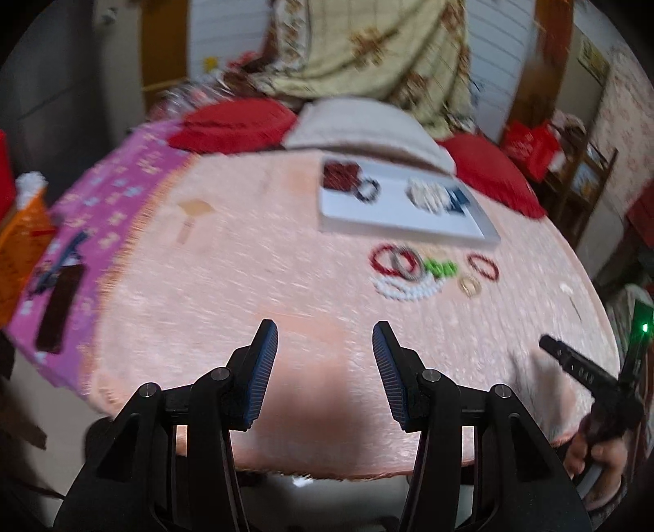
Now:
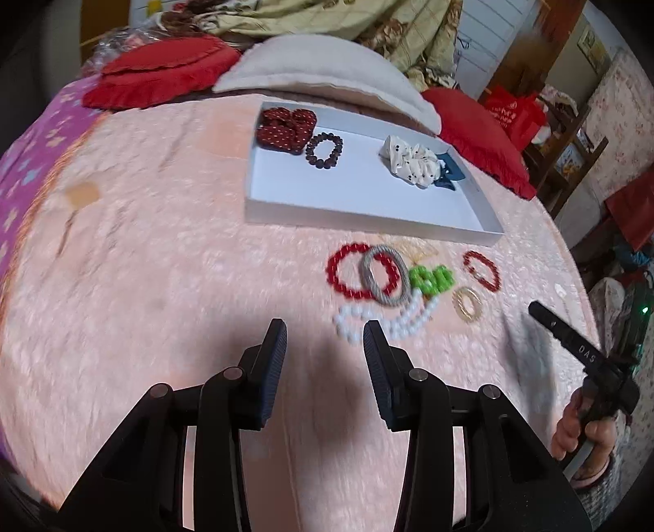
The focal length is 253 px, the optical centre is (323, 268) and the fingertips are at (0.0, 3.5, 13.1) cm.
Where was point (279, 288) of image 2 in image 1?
[341, 266]
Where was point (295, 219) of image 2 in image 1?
[350, 229]
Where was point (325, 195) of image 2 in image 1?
[370, 215]
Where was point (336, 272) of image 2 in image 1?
[376, 259]
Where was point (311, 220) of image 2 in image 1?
[360, 230]
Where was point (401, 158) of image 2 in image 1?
[420, 194]
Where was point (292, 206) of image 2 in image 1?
[348, 221]
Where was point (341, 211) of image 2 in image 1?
[379, 225]
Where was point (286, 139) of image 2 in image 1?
[342, 184]
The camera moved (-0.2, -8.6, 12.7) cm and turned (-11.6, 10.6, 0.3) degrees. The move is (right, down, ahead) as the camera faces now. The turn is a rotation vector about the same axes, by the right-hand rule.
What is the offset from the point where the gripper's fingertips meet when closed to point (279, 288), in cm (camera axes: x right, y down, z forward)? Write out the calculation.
Same point in image 1: (341, 266)
Lens distortion: small
With the camera's turn undone = (341, 266) rotated by (11.6, -10.6, -0.3) degrees = (294, 214)
Parallax in y = 214 - 288 = -74 px
Pixels from centre = 214 - 268 = -54 px
Depth = (focal length × move down - pixels from centre × move ahead) / parallax = (253 × (-8.6) - (-54) × 12.7) / (-74) = (-2175.8 - (-685.8)) / (-74) = -1490 / (-74) = 20.1 cm
Right of the camera = (x - centre x) × depth / focal length = (279 - 323) × 20.1 / 253 = -3.5 cm
Down from the camera = (y - centre y) × depth / focal length = (288 - 268) × 20.1 / 253 = 1.6 cm
Offset = (right, down, depth) - fingertips = (-3.5, 1.6, 20.1) - (0.0, 3.5, 13.1) = (-3.5, -1.9, 7.0) cm
Is that point where the fingertips would close? no
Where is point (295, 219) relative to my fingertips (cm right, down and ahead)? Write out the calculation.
Same point in image 1: (350, 229)
Lens distortion: small
With the camera's turn undone = (350, 229) rotated by (11.6, -10.6, -0.3) degrees = (303, 174)
Parallax in y = 174 - 219 = -45 px
Pixels from centre = 174 - 268 = -94 px
Depth = (focal length × move down - pixels from centre × move ahead) / parallax = (253 × (-8.6) - (-94) × 12.7) / (-45) = (-2175.8 - (-1193.8)) / (-45) = -982 / (-45) = 21.8 cm
Right of the camera = (x - centre x) × depth / focal length = (295 - 323) × 21.8 / 253 = -2.4 cm
Down from the camera = (y - centre y) × depth / focal length = (219 - 268) × 21.8 / 253 = -4.2 cm
Offset = (right, down, depth) - fingertips = (-2.4, -4.2, 21.8) - (0.0, 3.5, 13.1) = (-2.4, -7.7, 8.7) cm
Is that point where the fingertips would close? no
